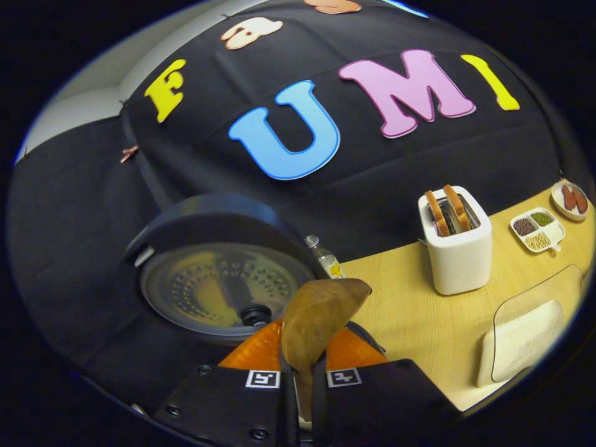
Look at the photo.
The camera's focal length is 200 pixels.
* **dist the wooden spoon near (x=318, y=316) to the white holder near (x=458, y=251):** 28.8 cm.
* **the wooden spoon near (x=318, y=316) distance from viewpoint:** 8.8 cm.
* **extra camera distance the spot at (x=426, y=207) compared to the white holder near (x=458, y=251):** 12.8 cm.
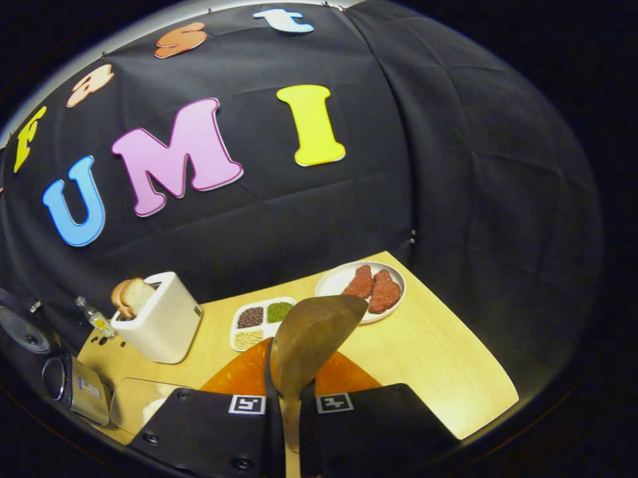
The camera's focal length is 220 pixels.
* **dist the wooden spoon near (x=308, y=335) to the spot at (x=247, y=95):** 66.3 cm.
* **the wooden spoon near (x=308, y=335) distance from viewpoint:** 8.6 cm.
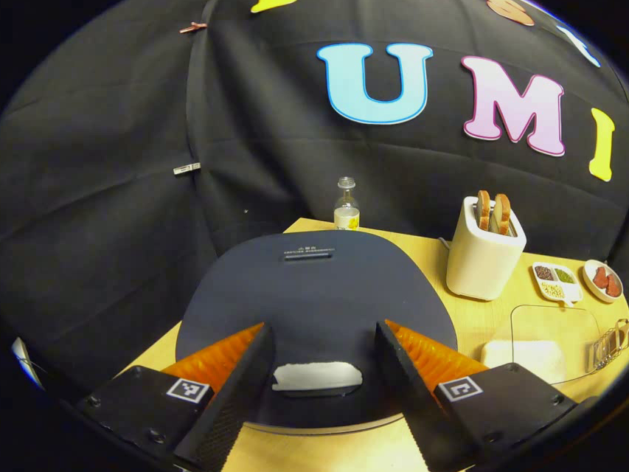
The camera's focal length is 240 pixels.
* **dist the spot at (x=408, y=292) to the rice cooker near (x=319, y=293):** 7.6 cm.
* **the spot at (x=178, y=241) distance from viewpoint:** 77.9 cm.
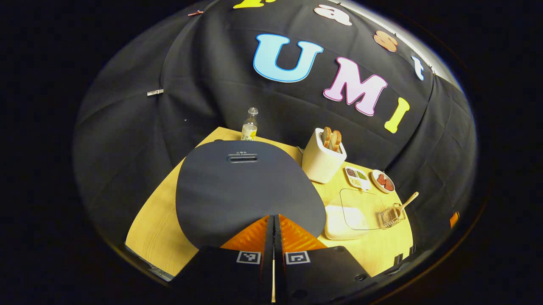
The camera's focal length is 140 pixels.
* **dist the dark blue rice cooker near (x=244, y=186) to the spot at (x=365, y=164):** 94.7 cm.
* **the dark blue rice cooker near (x=244, y=186) distance from viewpoint:** 18.4 cm.
